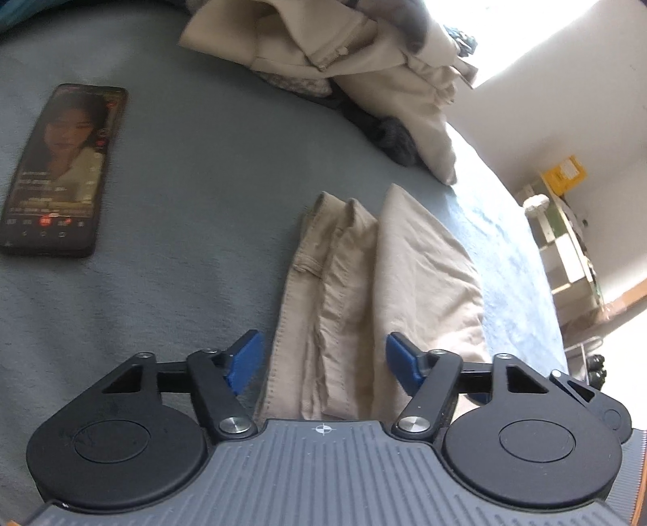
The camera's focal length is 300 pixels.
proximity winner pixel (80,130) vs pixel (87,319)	Pixel (87,319).
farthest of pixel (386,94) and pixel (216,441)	Pixel (386,94).
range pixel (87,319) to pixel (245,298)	10.4 centimeters.
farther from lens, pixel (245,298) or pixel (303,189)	Pixel (303,189).
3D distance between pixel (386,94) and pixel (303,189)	22.6 centimeters.
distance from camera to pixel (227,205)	21.6 centimeters.
